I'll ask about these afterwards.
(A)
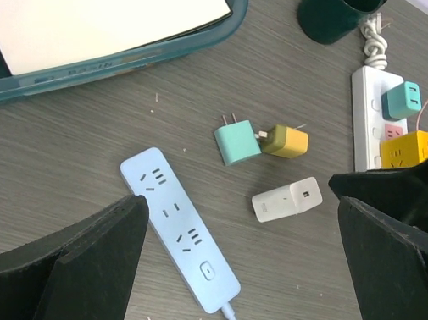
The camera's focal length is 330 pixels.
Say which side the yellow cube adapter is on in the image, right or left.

Right

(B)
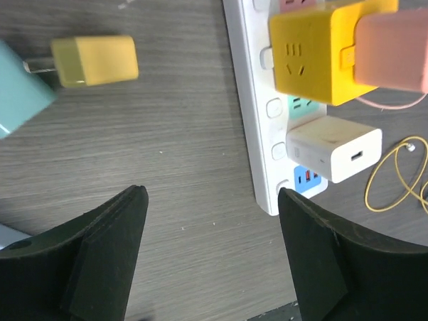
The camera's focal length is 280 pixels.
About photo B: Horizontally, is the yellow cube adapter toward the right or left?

Left

